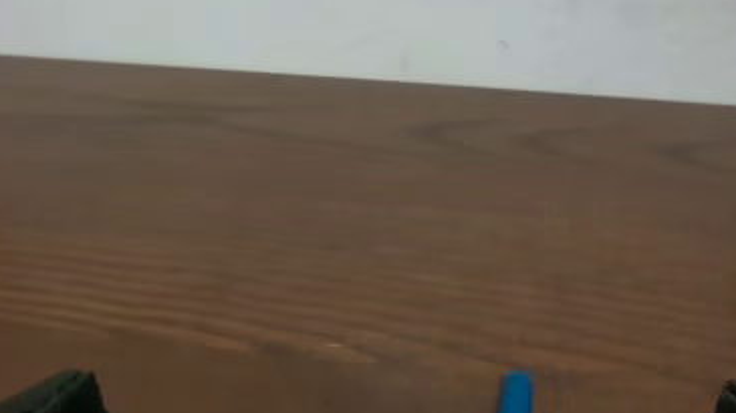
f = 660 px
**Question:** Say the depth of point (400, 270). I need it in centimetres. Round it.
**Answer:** I'd estimate 39 centimetres.

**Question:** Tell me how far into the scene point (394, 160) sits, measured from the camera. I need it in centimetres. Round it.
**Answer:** Roughly 50 centimetres from the viewpoint.

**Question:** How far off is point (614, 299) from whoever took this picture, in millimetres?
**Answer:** That's 368 millimetres.

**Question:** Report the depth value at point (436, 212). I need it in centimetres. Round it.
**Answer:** I'd say 44 centimetres.

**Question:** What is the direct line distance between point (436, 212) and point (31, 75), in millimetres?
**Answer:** I'd say 436 millimetres.

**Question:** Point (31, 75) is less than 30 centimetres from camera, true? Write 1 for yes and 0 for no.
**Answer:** 0

